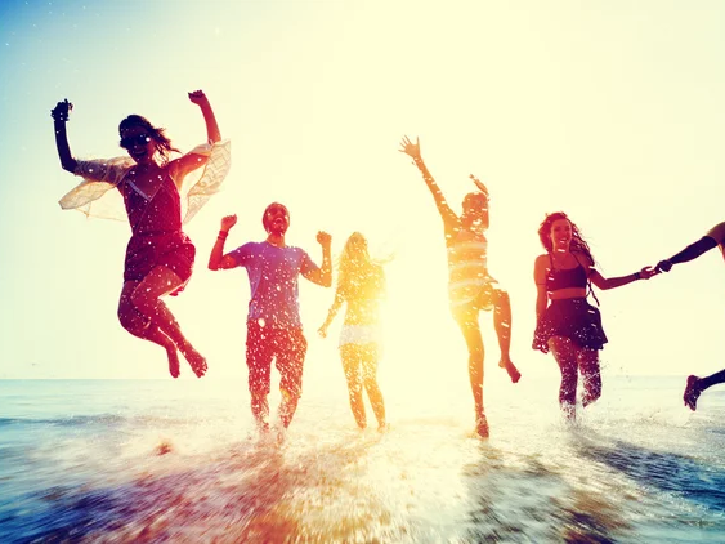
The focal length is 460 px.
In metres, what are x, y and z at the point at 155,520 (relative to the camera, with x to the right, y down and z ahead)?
(-0.92, 1.10, 2.01)

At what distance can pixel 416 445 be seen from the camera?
13.8ft

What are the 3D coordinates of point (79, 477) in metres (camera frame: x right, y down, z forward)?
(-1.93, 1.40, 3.10)

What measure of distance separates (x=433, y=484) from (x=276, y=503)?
916mm

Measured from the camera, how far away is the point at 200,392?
2083cm

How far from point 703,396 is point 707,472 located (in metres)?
12.4

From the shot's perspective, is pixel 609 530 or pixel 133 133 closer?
pixel 609 530

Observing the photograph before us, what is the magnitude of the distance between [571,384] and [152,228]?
482 centimetres

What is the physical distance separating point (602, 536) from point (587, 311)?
4009 millimetres

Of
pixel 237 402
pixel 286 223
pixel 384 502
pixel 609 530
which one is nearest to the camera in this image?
pixel 609 530

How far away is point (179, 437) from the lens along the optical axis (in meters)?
5.11

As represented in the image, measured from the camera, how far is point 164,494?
97.6 inches

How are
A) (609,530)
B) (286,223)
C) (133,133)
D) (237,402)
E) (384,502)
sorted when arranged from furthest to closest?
(237,402)
(286,223)
(133,133)
(384,502)
(609,530)

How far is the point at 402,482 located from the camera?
2.66m

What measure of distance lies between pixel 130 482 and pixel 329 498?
4.49 feet

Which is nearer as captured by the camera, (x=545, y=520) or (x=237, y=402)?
(x=545, y=520)

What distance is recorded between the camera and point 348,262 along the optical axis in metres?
5.95

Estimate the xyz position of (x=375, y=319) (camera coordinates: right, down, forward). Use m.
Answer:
(0.16, 0.59, 5.74)

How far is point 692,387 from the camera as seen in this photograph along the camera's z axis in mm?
5034

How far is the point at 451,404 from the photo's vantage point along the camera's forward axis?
10.4 metres

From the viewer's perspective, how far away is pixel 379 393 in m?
5.54

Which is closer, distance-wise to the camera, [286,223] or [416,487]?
[416,487]

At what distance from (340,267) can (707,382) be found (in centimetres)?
433
